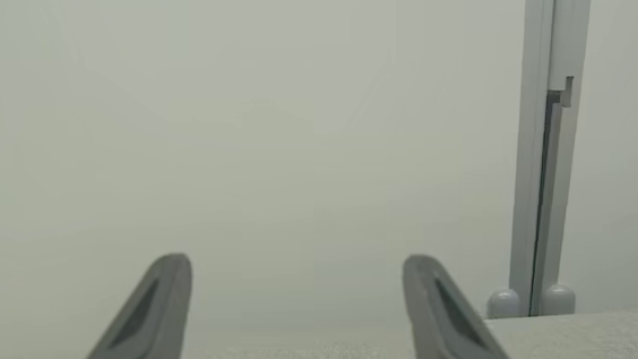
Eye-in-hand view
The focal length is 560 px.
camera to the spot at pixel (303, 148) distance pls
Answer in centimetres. 66 cm
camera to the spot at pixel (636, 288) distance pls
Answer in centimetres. 72 cm
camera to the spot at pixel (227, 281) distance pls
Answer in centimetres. 71 cm
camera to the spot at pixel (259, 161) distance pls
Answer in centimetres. 66 cm
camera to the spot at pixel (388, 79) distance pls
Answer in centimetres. 64 cm
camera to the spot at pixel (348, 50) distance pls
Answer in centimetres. 63 cm
